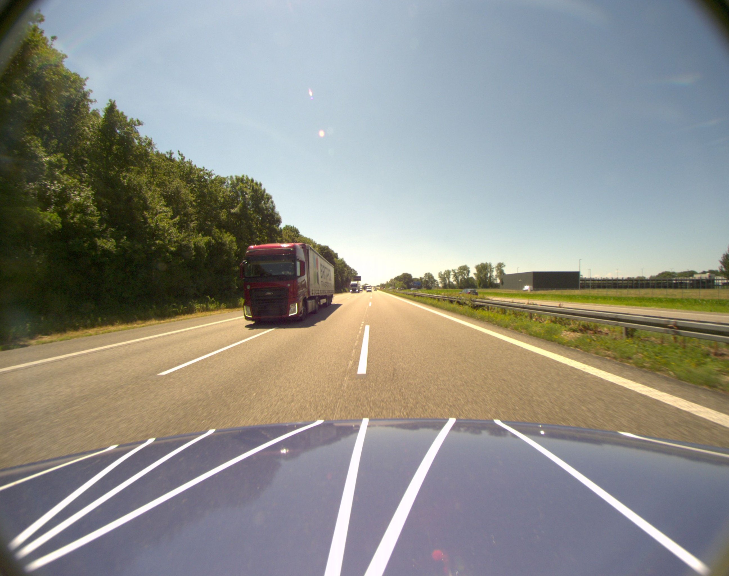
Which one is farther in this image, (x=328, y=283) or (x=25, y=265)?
(x=328, y=283)

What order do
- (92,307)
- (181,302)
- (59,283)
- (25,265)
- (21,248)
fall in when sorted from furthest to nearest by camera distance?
(181,302) → (92,307) → (59,283) → (21,248) → (25,265)

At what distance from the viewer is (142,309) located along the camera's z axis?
1586 cm

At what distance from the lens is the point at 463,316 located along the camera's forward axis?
13431 millimetres

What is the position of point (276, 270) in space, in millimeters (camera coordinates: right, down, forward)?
(-4650, -1054, 13388)

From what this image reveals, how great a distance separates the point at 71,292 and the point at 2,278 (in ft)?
10.9

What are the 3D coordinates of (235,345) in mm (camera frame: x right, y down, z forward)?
(-4012, 1682, 7893)

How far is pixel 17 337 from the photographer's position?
9.41m

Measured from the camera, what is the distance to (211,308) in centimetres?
2051

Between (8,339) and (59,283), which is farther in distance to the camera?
(59,283)

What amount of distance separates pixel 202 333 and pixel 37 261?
7.98 meters

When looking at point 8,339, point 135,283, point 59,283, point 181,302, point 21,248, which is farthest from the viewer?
point 181,302

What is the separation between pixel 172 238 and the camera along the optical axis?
18.9 meters

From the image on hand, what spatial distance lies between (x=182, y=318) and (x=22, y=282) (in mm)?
6440

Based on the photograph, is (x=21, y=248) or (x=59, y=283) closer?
(x=21, y=248)

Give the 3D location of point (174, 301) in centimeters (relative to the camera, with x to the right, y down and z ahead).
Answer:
(-1439, 82, 1927)

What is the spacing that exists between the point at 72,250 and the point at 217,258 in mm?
12250

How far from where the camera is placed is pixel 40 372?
562 centimetres

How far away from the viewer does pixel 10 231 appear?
9900 mm

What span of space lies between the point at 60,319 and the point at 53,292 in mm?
1499

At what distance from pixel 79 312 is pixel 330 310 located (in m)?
13.5

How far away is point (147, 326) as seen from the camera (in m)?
12.7

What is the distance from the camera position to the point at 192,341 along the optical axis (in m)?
8.62
